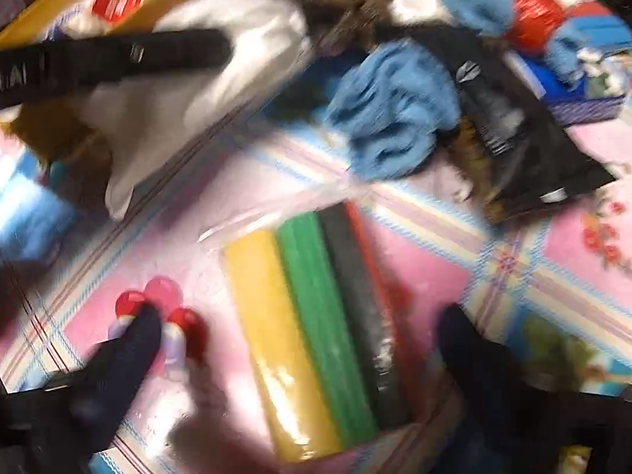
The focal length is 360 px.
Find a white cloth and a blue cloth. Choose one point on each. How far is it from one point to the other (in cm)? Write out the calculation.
White cloth: pixel (149, 119), depth ~ 13.8 cm
Blue cloth: pixel (390, 103), depth ~ 14.3 cm
Offset across the image ~ 10.1 cm
Depth offset = 14.3 - 13.8 = 0.5 cm
Total distance = sqrt(offset across the image**2 + depth offset**2) = sqrt(10.1**2 + 0.5**2) = 10.1 cm
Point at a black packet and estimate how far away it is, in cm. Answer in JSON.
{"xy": [524, 164], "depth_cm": 11.5}
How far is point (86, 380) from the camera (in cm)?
6.8
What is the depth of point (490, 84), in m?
0.134
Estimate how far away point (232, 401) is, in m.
0.117
